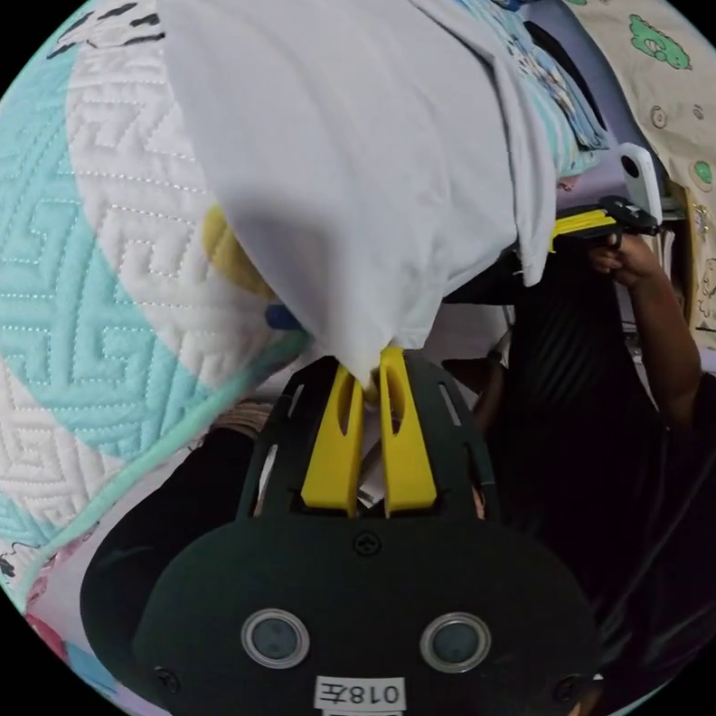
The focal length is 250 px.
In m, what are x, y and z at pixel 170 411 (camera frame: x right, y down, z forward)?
(-0.097, 0.028, 0.109)

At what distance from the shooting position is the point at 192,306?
0.10 metres

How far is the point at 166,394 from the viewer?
0.10 meters

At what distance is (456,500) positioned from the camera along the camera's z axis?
0.06 meters

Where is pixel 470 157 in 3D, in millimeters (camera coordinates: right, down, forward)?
(88, -160, 152)

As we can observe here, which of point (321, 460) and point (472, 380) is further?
point (472, 380)

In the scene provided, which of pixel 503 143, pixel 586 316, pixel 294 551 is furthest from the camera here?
pixel 586 316

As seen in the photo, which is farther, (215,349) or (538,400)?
(538,400)

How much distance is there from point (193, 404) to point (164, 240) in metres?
0.08

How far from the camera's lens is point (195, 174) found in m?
0.07

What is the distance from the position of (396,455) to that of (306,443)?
28 mm

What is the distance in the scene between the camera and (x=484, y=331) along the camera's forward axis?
1.02 metres

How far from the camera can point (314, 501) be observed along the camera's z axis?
6.4cm

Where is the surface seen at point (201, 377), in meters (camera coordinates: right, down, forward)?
(-0.079, 0.010, 0.114)

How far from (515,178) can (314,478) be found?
0.29m

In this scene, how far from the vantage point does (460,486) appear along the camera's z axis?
0.207ft

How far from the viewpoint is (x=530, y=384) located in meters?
0.30

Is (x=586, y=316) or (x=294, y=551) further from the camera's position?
(x=586, y=316)

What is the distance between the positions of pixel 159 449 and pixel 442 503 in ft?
0.48

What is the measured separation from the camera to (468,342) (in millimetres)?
988

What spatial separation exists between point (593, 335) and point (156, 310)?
17.18 inches

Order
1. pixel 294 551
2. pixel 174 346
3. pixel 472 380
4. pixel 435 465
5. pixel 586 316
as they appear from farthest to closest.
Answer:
pixel 472 380 > pixel 586 316 > pixel 174 346 > pixel 435 465 > pixel 294 551

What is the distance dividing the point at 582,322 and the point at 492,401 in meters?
0.17
